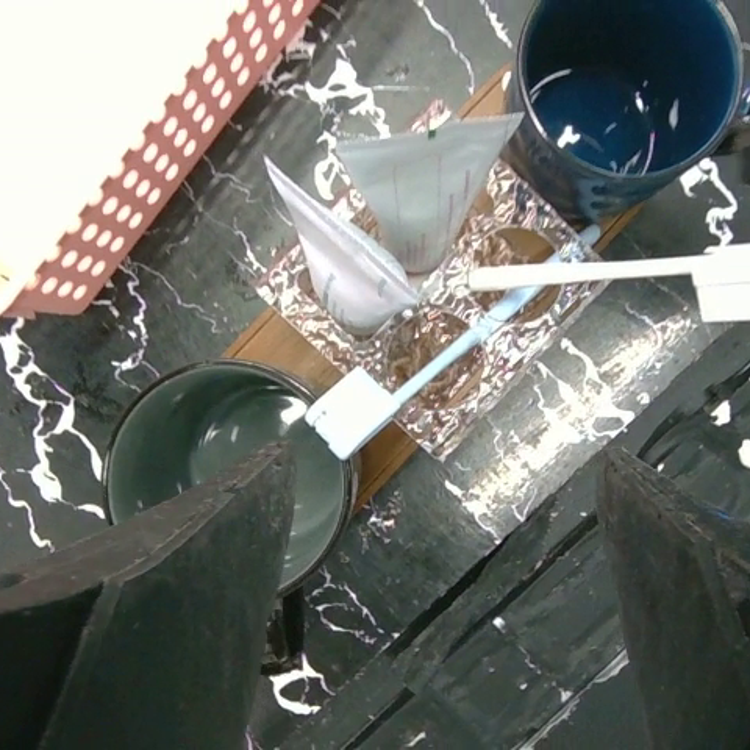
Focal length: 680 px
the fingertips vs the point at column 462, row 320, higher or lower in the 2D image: Lower.
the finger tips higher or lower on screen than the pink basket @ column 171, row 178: Lower.
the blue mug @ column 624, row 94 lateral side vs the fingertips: Right.
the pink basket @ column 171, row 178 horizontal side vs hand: Left.
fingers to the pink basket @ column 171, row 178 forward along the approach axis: 209 mm.
